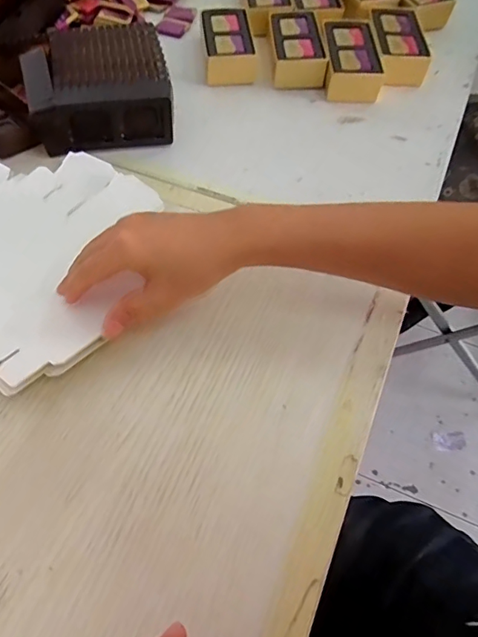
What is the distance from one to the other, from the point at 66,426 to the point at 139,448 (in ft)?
0.172

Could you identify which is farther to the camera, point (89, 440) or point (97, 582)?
point (89, 440)

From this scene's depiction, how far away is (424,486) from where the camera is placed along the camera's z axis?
1034 mm

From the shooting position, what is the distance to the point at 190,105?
0.524m

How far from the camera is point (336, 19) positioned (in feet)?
1.931

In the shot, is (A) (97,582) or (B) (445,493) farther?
(B) (445,493)

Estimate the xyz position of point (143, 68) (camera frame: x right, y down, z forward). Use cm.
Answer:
(-9.4, -24.1, 46.2)

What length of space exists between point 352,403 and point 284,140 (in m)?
0.297

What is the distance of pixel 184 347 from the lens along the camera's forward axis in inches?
13.63

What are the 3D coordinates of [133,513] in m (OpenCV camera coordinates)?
(-0.066, 0.121, 0.279)

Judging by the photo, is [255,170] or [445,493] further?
[445,493]

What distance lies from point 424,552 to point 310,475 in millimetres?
227

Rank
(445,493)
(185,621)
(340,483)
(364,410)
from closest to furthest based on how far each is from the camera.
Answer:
1. (185,621)
2. (340,483)
3. (364,410)
4. (445,493)

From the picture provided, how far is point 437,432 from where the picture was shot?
1113 millimetres

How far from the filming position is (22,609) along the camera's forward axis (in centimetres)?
24.2

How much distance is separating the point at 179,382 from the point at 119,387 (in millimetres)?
43

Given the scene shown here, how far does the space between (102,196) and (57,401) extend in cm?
19.2

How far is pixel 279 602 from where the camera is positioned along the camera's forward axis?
0.844 ft

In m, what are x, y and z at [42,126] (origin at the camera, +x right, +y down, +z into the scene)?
(-0.188, -0.181, 0.440)

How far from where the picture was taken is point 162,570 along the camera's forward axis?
259mm

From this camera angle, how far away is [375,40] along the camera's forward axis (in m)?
0.563

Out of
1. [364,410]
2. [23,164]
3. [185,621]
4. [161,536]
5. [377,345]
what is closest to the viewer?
[185,621]

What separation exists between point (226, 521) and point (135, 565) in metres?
0.059
